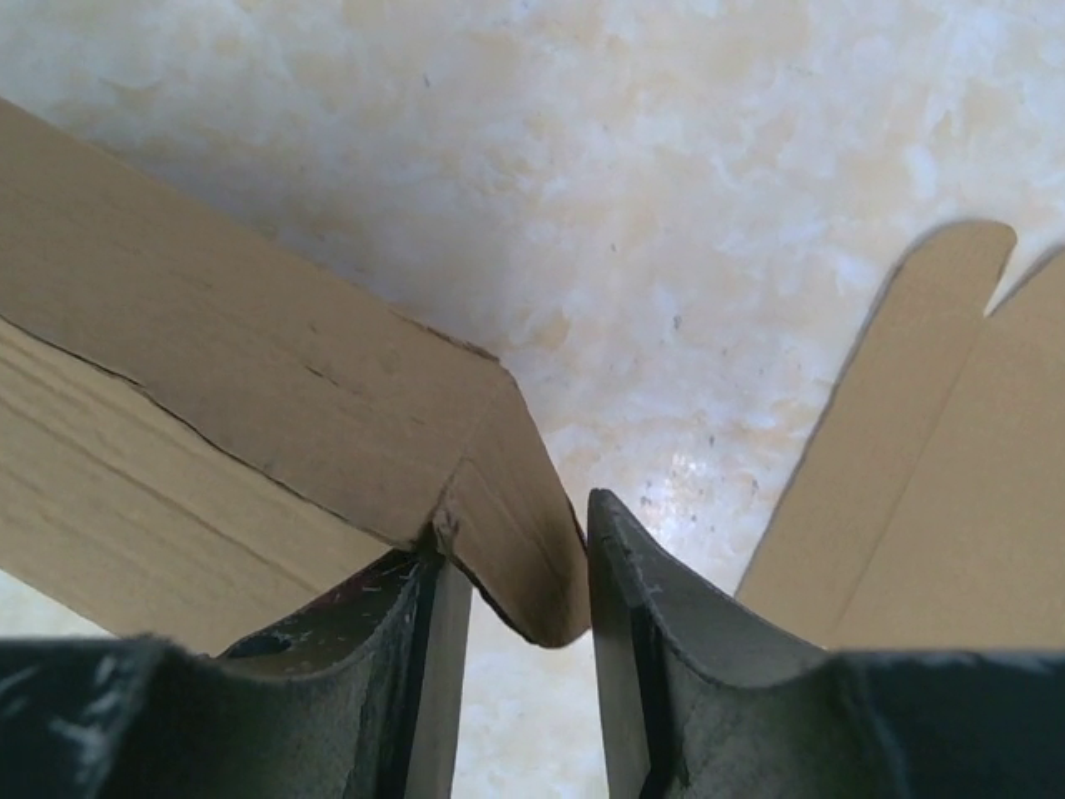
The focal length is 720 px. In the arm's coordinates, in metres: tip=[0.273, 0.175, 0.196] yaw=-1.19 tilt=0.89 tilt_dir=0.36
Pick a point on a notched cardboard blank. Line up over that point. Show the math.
Notched cardboard blank: at (1042, 483)
Going straight down, the gripper lands at: (525, 458)
Offset right in the picture: about 0.245 m
Offset up in the picture: about -0.012 m
Picture right, in the arm's axes = (cos(yaw), sin(yaw)) = (cos(-1.19), sin(-1.19)) = (0.372, -0.928)
Picture up, in the arm's axes = (-sin(yaw), cos(yaw)) = (0.928, 0.372)
Move = offset right * picture right + offset up * picture up = 0.245 * (0.372, -0.928) + (-0.012) * (0.928, 0.372) = (0.080, -0.232) m
Target = tip + move = (0.273, 0.175) + (0.080, -0.232) = (0.353, -0.057) m
Length of the move = sqrt(0.080^2 + (-0.232)^2) = 0.245 m
Lined up before the move (within 0.02 m)? 0.245 >= 0.02, so no
